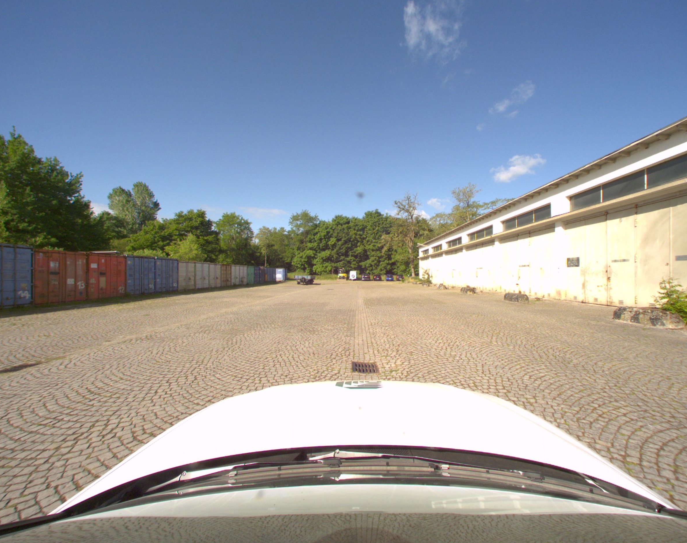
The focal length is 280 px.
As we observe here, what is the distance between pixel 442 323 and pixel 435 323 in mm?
192

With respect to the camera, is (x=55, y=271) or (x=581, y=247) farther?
(x=55, y=271)

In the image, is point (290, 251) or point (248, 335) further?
point (290, 251)

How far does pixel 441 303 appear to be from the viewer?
43.0 feet

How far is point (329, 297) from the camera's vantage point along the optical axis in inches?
724

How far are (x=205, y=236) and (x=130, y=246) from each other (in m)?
12.2

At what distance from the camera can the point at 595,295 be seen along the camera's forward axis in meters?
11.1

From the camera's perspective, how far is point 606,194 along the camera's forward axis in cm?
1061

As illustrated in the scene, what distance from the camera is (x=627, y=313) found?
7278 millimetres

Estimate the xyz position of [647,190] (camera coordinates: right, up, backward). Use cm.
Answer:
(974, 257, -863)

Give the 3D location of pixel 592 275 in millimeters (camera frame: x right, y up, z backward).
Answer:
(10341, -161, -11249)

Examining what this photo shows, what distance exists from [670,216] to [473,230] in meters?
14.7

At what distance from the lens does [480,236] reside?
72.3 feet

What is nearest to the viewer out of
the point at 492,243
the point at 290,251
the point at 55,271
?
the point at 55,271

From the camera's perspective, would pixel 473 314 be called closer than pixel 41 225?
Yes

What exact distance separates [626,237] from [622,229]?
1.15ft

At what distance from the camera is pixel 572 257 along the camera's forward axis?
40.6 feet

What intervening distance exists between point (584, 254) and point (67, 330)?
1848cm

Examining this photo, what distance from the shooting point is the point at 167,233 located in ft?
174

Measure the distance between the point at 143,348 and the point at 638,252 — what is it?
49.1 feet

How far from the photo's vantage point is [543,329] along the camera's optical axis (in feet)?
22.2

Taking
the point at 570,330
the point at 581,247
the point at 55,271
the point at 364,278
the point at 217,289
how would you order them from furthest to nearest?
1. the point at 364,278
2. the point at 217,289
3. the point at 55,271
4. the point at 581,247
5. the point at 570,330

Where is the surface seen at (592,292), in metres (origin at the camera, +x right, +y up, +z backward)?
(10.37, -0.85, -11.27)
